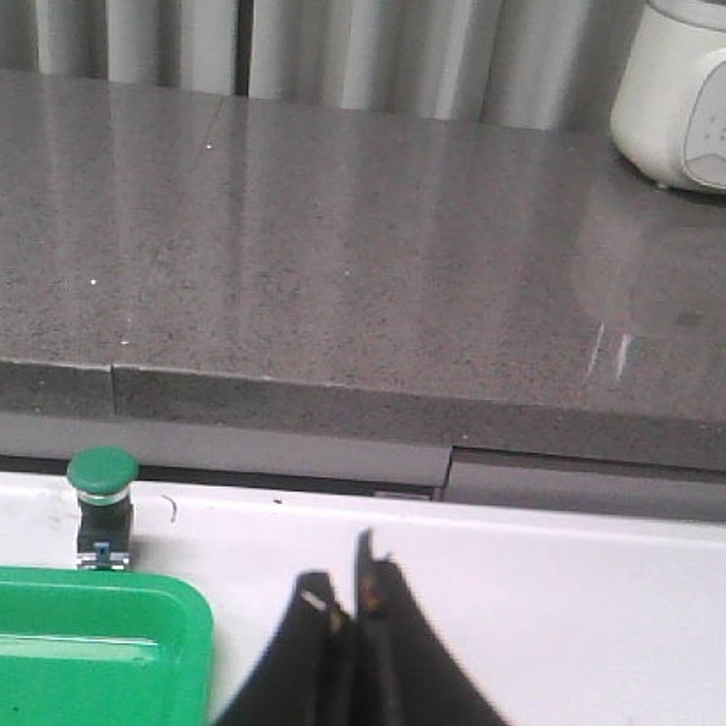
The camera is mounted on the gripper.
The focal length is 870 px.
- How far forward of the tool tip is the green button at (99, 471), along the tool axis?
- Approximately 34.2 centimetres.
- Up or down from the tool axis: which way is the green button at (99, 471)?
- The gripper should go down.
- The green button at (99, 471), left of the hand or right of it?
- Going by the photo, left.
